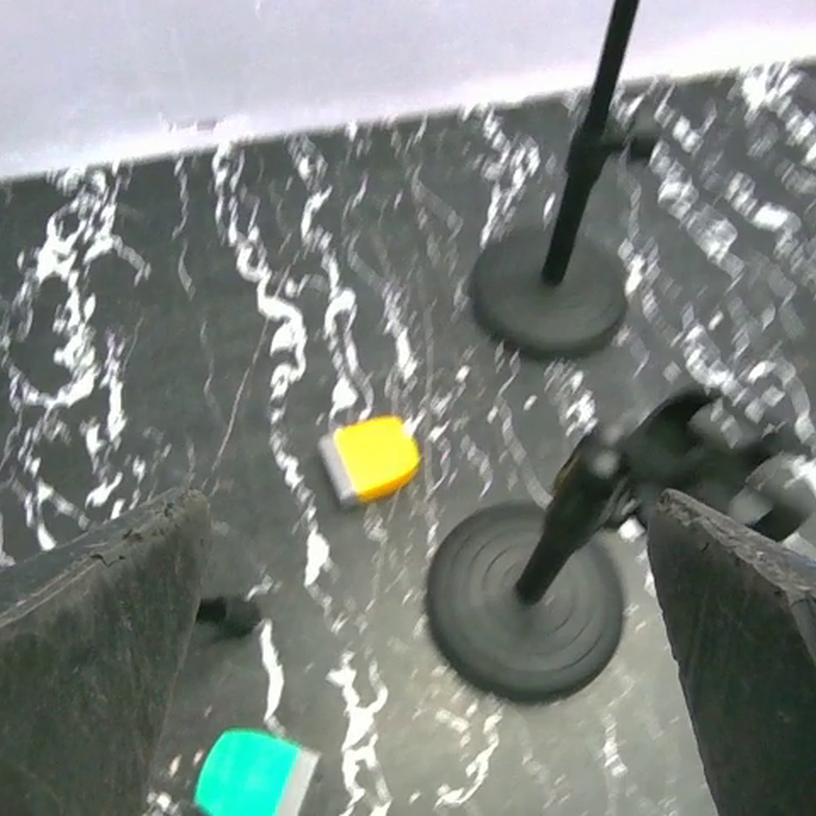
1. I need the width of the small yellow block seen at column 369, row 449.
About 5.4 cm, judging by the image.
